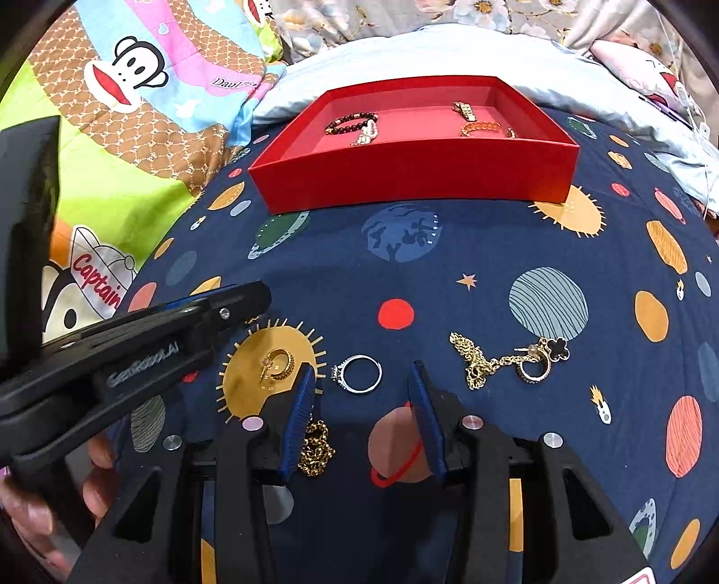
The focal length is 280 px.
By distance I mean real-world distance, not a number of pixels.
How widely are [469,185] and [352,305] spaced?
11.5cm

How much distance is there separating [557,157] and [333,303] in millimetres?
176

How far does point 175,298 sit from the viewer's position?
203 mm

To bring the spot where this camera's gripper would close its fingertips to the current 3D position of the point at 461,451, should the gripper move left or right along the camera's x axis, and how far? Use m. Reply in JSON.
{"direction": "right", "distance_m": 0.028}

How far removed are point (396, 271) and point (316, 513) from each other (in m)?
0.137

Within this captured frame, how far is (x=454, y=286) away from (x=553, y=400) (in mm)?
81

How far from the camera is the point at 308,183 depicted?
19.1 cm

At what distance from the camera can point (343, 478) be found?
10.7 centimetres

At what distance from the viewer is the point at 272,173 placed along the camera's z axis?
185mm

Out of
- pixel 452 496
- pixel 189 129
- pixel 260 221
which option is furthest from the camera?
pixel 189 129

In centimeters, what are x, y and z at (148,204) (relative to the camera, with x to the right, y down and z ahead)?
(-27.4, -12.7, 26.5)

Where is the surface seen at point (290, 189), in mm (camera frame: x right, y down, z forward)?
(-55, -87, 198)

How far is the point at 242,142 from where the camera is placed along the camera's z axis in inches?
15.63

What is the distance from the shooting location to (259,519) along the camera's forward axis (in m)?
0.047

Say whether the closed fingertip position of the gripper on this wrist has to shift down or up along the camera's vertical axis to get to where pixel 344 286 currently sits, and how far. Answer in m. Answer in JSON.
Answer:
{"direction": "up", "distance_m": 0.046}

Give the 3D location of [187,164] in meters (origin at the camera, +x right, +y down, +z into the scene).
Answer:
(-0.258, -0.205, 0.317)

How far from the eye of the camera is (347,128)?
29.5 centimetres

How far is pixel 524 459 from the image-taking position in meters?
0.063

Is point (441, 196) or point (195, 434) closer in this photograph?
point (195, 434)

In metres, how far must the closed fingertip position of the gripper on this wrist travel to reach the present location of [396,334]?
0.029

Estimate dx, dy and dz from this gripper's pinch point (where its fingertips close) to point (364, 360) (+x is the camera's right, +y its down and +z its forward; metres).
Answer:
(0.001, -0.007, 0.007)

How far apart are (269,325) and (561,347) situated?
16.4cm

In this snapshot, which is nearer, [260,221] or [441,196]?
[441,196]

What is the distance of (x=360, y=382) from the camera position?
131mm

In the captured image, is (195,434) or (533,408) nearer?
(533,408)

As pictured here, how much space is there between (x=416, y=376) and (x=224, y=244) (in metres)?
0.202

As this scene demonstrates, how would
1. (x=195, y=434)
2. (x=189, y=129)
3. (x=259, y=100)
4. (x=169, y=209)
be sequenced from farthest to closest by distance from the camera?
1. (x=259, y=100)
2. (x=189, y=129)
3. (x=169, y=209)
4. (x=195, y=434)
